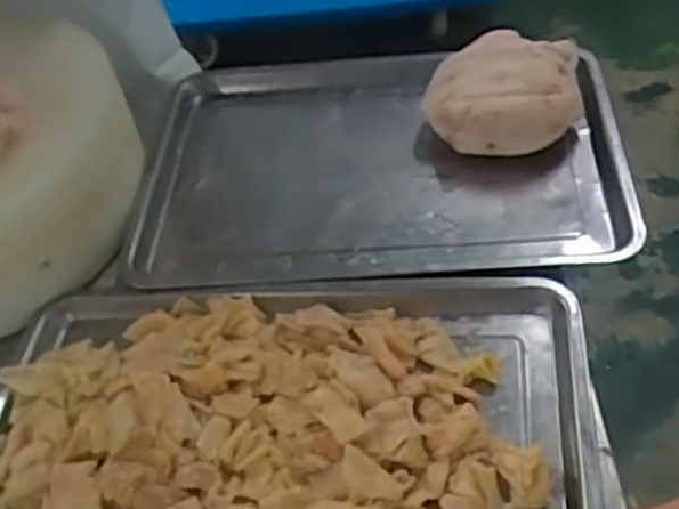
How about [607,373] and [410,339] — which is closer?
[410,339]

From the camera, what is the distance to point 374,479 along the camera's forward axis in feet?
1.949

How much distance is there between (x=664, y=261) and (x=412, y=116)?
105.9cm

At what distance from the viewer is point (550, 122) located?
826mm

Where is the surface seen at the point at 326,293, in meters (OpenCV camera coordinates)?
(-0.011, 0.035, 0.739)

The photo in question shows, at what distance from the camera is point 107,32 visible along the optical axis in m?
1.010

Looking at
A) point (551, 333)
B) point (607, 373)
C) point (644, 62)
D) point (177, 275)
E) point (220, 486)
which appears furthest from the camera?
point (644, 62)

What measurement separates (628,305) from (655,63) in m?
1.055

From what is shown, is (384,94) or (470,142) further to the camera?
(384,94)

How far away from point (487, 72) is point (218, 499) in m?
0.498

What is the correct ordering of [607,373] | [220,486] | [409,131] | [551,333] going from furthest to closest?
[607,373] > [409,131] > [551,333] > [220,486]

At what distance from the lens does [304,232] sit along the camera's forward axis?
824 millimetres

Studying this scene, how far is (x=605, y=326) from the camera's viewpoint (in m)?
1.682

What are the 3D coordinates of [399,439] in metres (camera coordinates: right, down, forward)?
(0.045, 0.138, 0.615)

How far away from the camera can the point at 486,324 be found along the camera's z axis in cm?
70.1

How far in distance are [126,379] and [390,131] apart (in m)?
0.425

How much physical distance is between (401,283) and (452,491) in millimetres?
200

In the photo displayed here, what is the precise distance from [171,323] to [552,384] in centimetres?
32.9

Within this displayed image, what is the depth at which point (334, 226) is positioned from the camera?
82.3 cm

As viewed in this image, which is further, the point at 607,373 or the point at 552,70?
the point at 607,373

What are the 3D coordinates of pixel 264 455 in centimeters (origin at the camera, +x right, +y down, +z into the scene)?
(-5.6, 14.9, 61.7)

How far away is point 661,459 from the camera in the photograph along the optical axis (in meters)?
1.422

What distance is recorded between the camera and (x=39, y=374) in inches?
27.87
